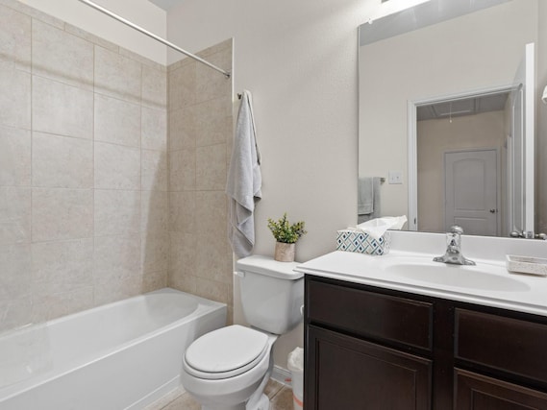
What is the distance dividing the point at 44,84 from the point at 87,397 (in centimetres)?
175

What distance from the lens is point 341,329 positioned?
101 cm

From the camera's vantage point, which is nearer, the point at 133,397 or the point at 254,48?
the point at 133,397

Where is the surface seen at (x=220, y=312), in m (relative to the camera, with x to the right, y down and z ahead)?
(-0.37, 0.75, 2.03)

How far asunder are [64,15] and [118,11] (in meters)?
0.39

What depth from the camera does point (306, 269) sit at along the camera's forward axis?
108 cm

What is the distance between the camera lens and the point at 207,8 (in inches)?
83.8

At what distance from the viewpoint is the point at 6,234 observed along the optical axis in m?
0.87

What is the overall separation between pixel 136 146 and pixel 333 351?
200 cm

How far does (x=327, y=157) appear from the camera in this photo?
160cm

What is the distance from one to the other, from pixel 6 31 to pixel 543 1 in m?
2.57

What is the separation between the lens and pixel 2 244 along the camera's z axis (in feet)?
2.81

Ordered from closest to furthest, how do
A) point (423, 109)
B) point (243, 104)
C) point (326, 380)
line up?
point (326, 380) < point (423, 109) < point (243, 104)

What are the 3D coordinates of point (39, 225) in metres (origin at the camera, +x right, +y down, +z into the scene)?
(-1.39, 0.12, 1.74)

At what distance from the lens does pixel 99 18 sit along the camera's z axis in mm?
1997

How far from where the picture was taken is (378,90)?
1443 millimetres

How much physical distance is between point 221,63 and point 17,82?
46.8 inches

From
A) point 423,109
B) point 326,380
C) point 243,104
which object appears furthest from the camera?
point 243,104

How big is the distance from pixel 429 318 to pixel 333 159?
940 millimetres

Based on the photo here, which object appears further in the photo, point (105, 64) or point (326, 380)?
point (105, 64)

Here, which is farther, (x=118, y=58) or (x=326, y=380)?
(x=118, y=58)

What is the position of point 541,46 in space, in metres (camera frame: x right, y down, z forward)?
(1.04, -0.61, 1.11)

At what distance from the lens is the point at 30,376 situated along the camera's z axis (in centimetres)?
109
